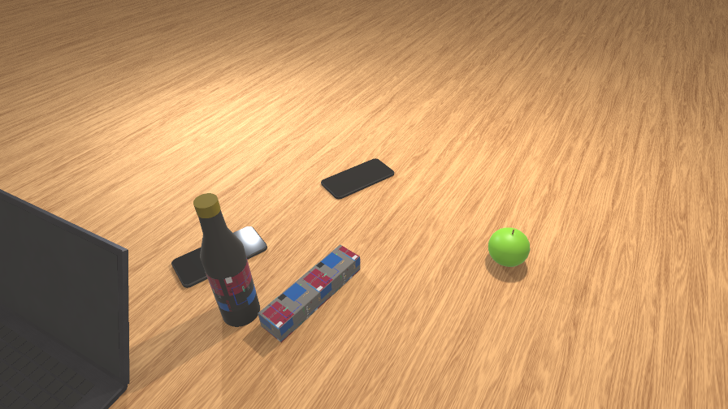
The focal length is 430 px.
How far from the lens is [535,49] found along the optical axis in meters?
1.536

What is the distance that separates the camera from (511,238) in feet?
2.387

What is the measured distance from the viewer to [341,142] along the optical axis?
3.553 ft

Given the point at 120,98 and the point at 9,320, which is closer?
the point at 9,320

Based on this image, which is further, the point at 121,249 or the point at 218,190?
the point at 218,190

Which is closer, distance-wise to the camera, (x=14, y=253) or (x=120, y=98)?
(x=14, y=253)

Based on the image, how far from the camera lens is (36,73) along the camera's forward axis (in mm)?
1436

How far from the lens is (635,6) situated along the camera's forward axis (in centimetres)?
189.3

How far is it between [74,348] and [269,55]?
1.162m

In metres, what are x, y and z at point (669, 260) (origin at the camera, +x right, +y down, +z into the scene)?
(0.539, 0.100, 0.768)

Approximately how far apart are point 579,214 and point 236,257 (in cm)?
66.4

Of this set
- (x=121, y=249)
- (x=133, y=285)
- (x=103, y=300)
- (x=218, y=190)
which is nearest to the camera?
(x=121, y=249)

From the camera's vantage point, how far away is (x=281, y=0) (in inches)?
80.59

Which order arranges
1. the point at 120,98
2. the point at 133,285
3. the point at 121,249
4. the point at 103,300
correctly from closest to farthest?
the point at 121,249 → the point at 103,300 → the point at 133,285 → the point at 120,98

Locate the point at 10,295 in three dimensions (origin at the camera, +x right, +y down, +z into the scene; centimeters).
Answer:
(-54.7, 14.2, 67.4)

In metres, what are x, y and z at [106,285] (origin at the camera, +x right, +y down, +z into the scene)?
(-0.330, 0.103, 0.556)

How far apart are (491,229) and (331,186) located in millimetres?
343

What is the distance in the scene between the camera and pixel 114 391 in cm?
58.7

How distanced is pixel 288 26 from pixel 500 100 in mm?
966

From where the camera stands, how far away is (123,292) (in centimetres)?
54.5

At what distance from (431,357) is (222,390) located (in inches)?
11.68

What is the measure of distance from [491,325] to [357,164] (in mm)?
488

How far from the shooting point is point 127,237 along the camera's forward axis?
2.735ft
